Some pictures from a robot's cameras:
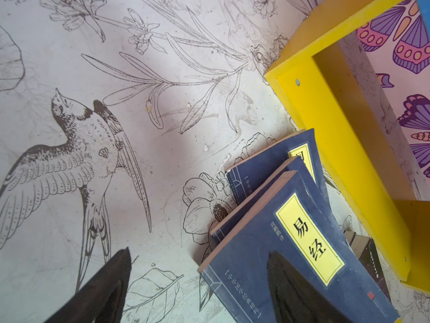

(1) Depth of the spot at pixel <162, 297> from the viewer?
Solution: 15.1 centimetres
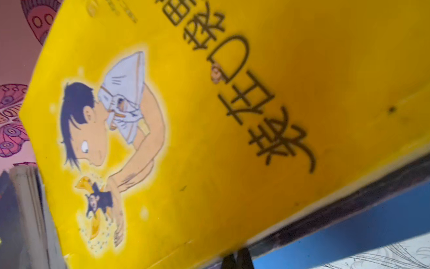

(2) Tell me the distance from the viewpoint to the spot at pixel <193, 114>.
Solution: 8.5 centimetres
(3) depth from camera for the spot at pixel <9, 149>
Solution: 56.2 centimetres
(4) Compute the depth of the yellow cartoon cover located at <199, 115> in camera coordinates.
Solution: 8.4 centimetres
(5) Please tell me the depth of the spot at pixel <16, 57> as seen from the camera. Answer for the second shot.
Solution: 38.8 centimetres
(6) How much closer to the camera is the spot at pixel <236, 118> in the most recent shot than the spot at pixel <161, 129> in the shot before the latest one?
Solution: 8.9 centimetres
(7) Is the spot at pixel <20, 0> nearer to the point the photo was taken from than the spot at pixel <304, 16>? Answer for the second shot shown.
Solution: no
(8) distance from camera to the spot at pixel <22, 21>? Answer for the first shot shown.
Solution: 11.4 centimetres
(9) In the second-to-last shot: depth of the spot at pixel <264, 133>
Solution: 24.0 centimetres
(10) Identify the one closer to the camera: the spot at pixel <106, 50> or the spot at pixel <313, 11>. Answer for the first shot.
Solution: the spot at pixel <106, 50>
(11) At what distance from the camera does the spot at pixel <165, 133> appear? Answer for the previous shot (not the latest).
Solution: 16.5 centimetres
